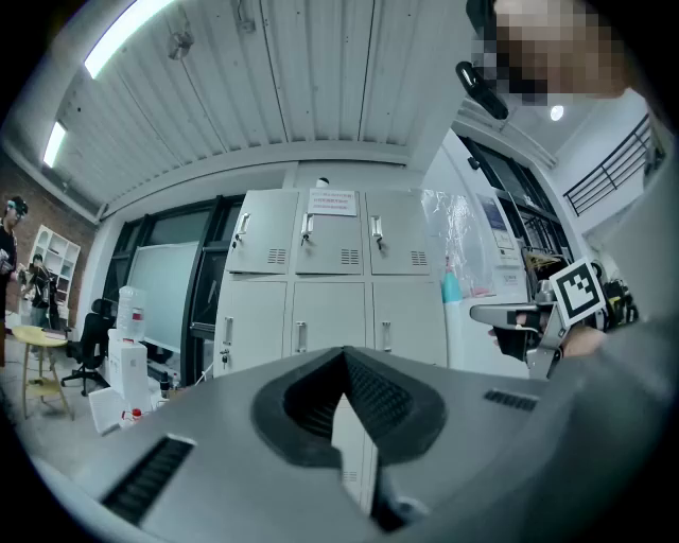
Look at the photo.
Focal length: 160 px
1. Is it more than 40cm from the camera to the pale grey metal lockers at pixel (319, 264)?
yep
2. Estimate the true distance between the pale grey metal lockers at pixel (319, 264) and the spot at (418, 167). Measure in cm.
158.0cm
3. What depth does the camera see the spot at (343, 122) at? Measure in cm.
118.6cm
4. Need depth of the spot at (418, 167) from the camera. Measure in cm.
138.5cm
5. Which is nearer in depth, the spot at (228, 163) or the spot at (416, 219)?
the spot at (416, 219)
